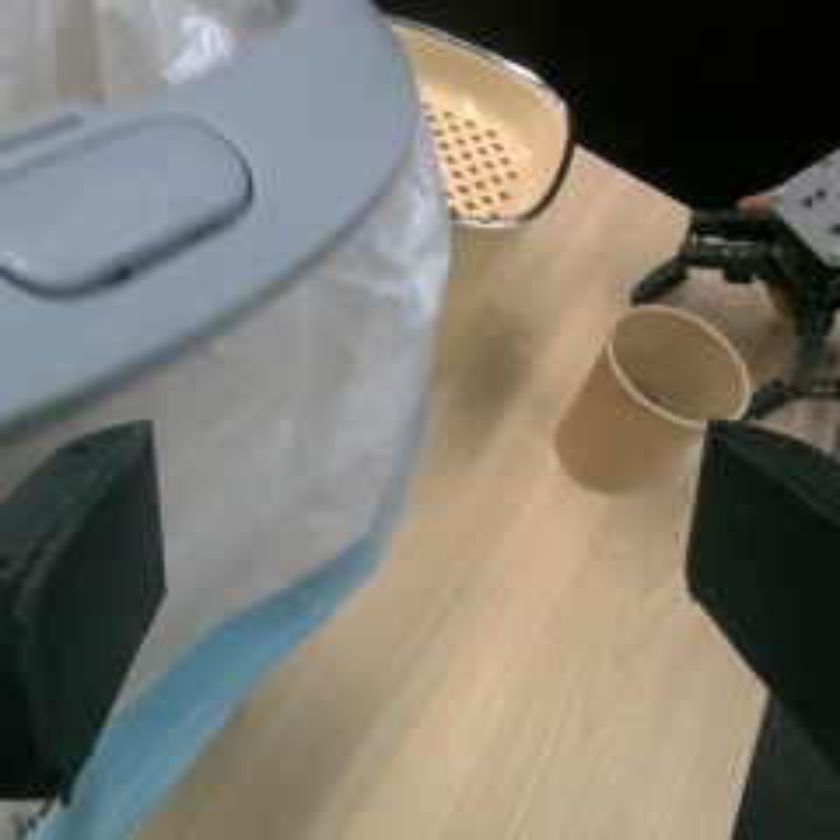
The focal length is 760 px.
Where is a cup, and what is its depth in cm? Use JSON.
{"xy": [666, 383], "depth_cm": 40.8}
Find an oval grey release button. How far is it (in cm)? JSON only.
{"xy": [75, 222], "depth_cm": 10.4}
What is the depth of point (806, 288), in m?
0.438
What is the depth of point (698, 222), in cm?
47.6
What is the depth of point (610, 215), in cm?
55.5
